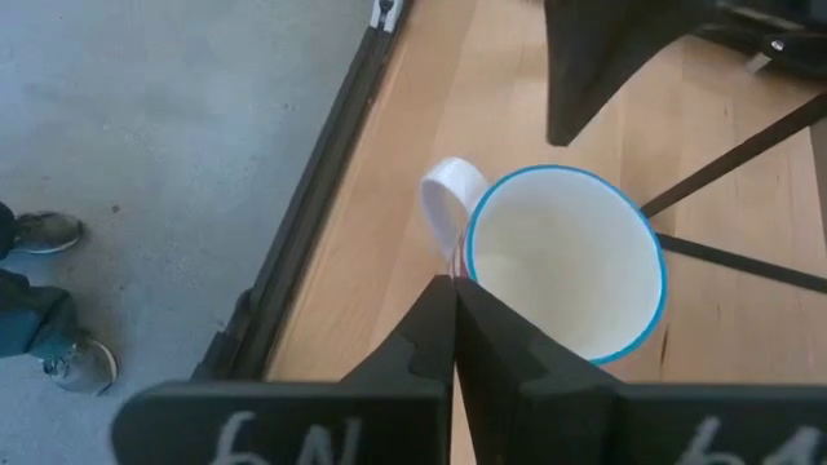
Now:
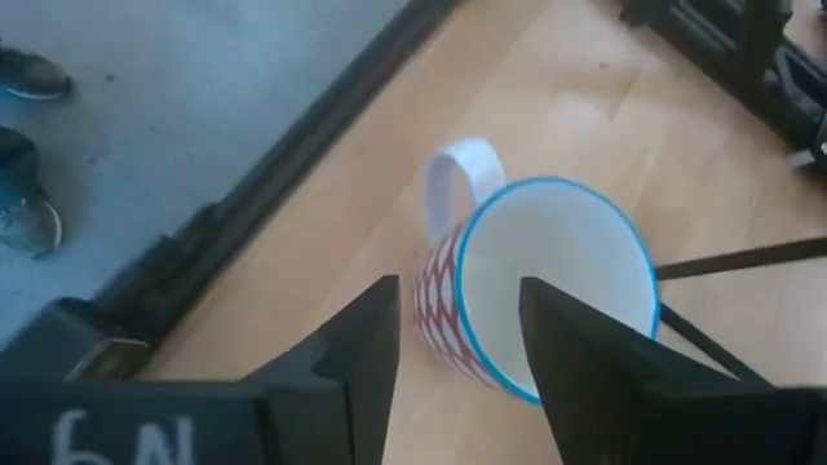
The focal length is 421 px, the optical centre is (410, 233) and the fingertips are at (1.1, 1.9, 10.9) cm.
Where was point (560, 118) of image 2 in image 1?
[522, 106]
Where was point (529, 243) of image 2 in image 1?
[525, 234]
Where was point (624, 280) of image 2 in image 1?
[620, 235]
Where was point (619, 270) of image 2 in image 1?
[612, 228]
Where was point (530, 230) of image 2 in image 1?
[521, 223]
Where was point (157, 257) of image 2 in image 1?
[218, 352]
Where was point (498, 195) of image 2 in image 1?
[484, 199]
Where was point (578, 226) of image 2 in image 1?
[562, 204]
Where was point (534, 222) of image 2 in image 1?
[522, 215]
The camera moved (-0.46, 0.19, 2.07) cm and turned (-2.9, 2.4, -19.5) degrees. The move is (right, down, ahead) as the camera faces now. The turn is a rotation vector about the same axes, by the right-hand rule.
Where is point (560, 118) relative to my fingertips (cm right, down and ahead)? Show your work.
Same point in image 1: (522, 106)
Lens distortion: small
Without the rotation = (522, 106) rotated by (2.9, -2.4, 19.5) degrees = (545, 127)
Parallax in x = 545 - 560 = -15 px
Pixels from centre = 545 - 410 = 135 px
Depth = (focal length * move right - pixels from centre * move ahead) / parallax = (421 * (-0.46) - 135 * 2.07) / (-15) = (-193.66 - 279.45) / (-15) = -473.11 / (-15) = 31.5 cm
Right of the camera = (x - centre x) * depth / focal length = (560 - 410) * 31.5 / 421 = 11.2 cm
Down from the camera = (y - centre y) * depth / focal length = (118 - 233) * 31.5 / 421 = -8.6 cm
From the fingertips = (right, down, depth) - fingertips = (11.2, -8.6, 31.5) - (1.1, 1.9, 10.9) = (10.1, -10.5, 20.6) cm
Would the fingertips close on that exact spot? no
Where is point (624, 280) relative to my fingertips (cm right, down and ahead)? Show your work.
Same point in image 1: (620, 235)
Lens distortion: small
Without the rotation = (620, 235) rotated by (2.9, -2.4, 19.5) degrees = (589, 280)
Parallax in x = 589 - 624 = -35 px
Pixels from centre = 589 - 410 = 179 px
Depth = (focal length * move right - pixels from centre * move ahead) / parallax = (421 * (-0.46) - 179 * 2.07) / (-35) = (-193.66 - 370.53) / (-35) = -564.19 / (-35) = 16.1 cm
Right of the camera = (x - centre x) * depth / focal length = (624 - 410) * 16.1 / 421 = 8.2 cm
Down from the camera = (y - centre y) * depth / focal length = (280 - 233) * 16.1 / 421 = 1.8 cm
From the fingertips = (right, down, depth) - fingertips = (8.2, 1.8, 16.1) - (1.1, 1.9, 10.9) = (7.1, -0.1, 5.2) cm
Would the fingertips close on that exact spot? no
